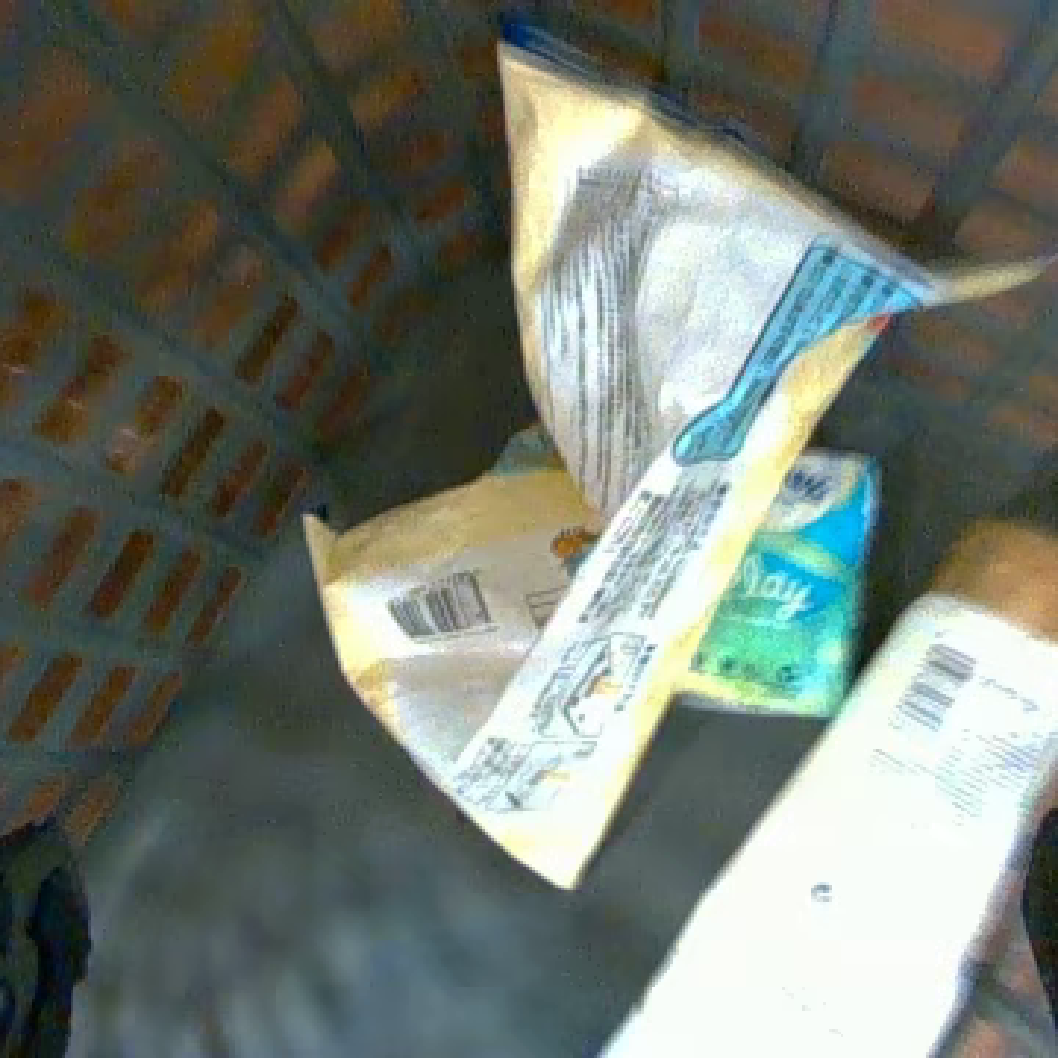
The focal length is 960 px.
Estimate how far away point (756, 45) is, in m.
0.196
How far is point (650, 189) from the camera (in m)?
0.200
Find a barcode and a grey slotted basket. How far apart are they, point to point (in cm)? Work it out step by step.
Barcode: pixel (445, 606), depth ≈ 25.5 cm
Grey slotted basket: pixel (45, 245), depth ≈ 17.3 cm
Offset across the image ≈ 9.6 cm
Depth offset = 25.5 − 17.3 = 8.2 cm
Straight-line distance = √(offset across the image² + depth offset²) = √(9.6² + 8.2²) = 12.6 cm
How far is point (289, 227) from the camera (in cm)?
22.6
